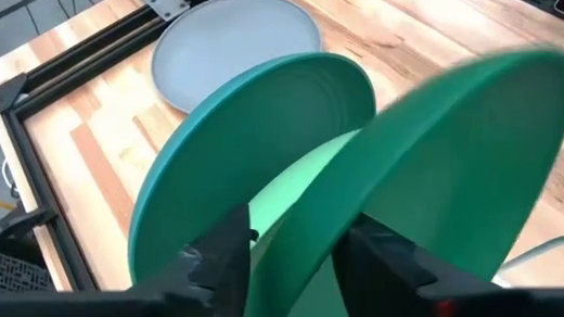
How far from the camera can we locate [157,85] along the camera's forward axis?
0.522 meters

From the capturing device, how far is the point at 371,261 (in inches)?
3.08

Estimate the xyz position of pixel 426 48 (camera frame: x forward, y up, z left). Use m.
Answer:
(0.527, 0.162, -0.212)

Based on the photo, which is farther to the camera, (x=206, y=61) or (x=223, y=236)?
(x=206, y=61)

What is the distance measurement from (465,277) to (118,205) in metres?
0.447

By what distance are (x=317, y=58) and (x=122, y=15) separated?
0.551 meters

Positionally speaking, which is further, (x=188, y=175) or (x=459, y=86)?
(x=188, y=175)

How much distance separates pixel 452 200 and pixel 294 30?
44.8 cm

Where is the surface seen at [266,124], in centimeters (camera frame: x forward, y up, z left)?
(23.7, 2.3, 1.1)

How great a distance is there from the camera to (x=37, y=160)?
480 millimetres

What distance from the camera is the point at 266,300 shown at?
9.1cm

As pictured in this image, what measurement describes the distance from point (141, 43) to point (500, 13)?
572mm

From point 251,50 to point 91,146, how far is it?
27.9cm

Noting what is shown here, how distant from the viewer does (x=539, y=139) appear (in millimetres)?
166

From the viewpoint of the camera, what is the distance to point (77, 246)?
1.345 feet

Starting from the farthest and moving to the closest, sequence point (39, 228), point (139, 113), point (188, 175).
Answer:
point (139, 113) > point (39, 228) > point (188, 175)

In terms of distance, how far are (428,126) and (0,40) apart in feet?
8.412

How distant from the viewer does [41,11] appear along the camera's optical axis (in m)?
2.022

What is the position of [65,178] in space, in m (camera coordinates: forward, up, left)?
(0.467, -0.028, 0.300)

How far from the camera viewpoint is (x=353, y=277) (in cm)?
8.9

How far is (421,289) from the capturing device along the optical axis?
0.060 m

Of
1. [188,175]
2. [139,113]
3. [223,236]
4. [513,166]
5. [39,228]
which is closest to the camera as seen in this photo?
[223,236]

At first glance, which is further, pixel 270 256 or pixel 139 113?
pixel 139 113
